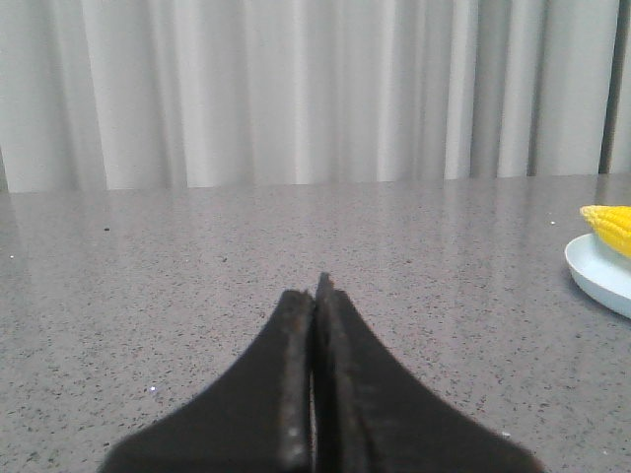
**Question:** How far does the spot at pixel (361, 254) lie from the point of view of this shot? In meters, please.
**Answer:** 0.471 m

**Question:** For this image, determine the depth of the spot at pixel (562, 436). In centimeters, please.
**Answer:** 23.5 cm

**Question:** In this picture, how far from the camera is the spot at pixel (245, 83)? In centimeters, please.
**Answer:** 74.7 cm

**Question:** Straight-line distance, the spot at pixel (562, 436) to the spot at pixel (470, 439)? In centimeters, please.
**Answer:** 21.5 cm

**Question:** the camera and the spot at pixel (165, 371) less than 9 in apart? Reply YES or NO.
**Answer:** NO

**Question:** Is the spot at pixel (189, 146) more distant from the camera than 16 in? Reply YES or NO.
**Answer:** YES

